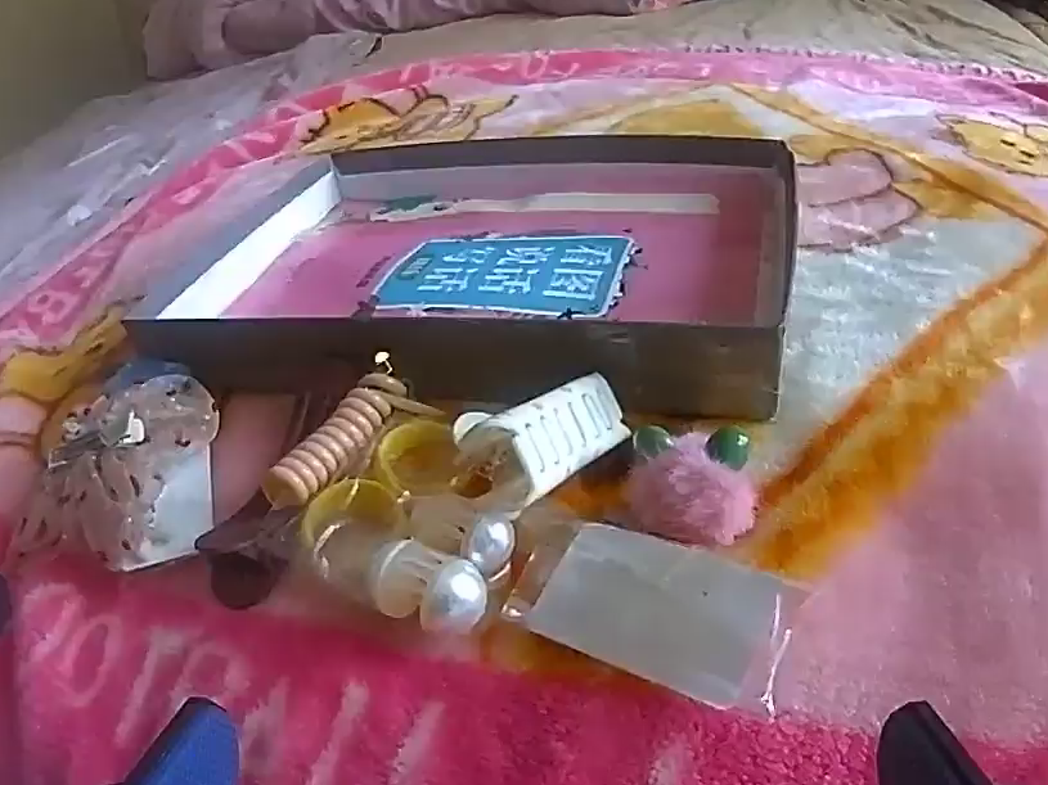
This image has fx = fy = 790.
Input: Suppose a robot must pull the pink pompom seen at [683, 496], not push it, so it lines up with the image centre. Which side of the pink pompom should the gripper hold, right or left?
Output: Left.
Input: Mirror this picture across its horizontal midline: is the pink pompom now right or left of centre?
Output: Right.
